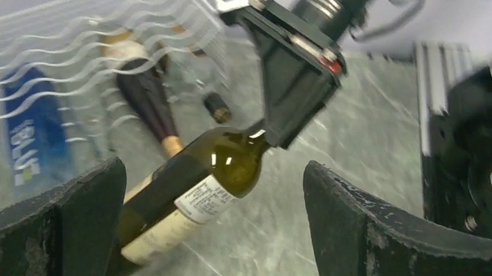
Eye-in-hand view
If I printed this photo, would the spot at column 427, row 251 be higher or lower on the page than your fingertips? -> lower
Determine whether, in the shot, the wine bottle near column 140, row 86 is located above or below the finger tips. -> above
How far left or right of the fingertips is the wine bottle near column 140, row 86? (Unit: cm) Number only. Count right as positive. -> -13.5
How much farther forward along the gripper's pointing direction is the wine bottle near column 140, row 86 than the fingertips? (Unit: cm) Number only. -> 31.9
